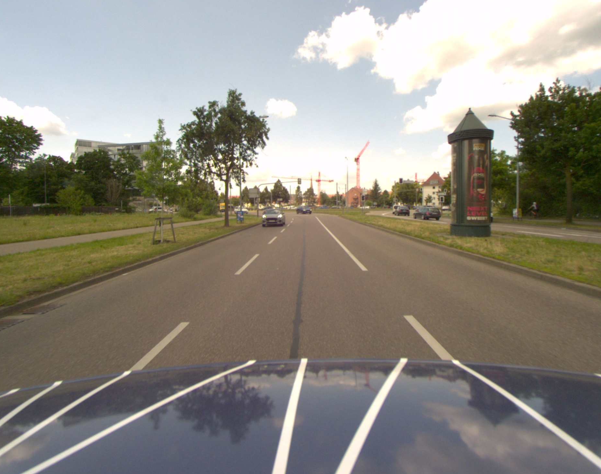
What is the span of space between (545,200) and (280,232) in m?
29.8

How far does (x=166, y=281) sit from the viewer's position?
7.28 meters

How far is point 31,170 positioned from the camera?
6884 cm

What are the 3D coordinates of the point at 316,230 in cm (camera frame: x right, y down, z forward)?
(111, -53, 2067)

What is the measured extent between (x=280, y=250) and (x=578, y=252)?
9237 mm

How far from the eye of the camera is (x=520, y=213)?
27211 mm

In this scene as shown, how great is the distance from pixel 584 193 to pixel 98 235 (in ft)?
127

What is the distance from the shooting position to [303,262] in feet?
29.8

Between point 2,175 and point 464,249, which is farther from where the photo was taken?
point 2,175

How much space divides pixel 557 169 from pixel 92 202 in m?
77.6

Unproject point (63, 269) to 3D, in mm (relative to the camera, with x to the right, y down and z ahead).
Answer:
(-6445, 863, 8220)

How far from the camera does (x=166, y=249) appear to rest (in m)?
11.6

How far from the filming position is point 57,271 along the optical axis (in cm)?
799

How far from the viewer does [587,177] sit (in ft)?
70.6

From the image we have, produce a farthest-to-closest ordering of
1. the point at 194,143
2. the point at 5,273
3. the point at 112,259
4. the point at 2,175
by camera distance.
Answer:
the point at 2,175
the point at 194,143
the point at 112,259
the point at 5,273

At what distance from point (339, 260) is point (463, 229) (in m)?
6.28

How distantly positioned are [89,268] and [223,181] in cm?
1478

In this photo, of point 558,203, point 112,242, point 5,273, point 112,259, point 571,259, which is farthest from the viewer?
point 558,203

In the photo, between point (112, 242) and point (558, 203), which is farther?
point (558, 203)

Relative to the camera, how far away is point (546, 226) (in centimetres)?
2249

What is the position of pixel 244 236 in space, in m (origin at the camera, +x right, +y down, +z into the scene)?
(-3.44, -0.10, 18.10)

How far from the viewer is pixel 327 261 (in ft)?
29.7

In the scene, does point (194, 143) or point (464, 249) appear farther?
point (194, 143)
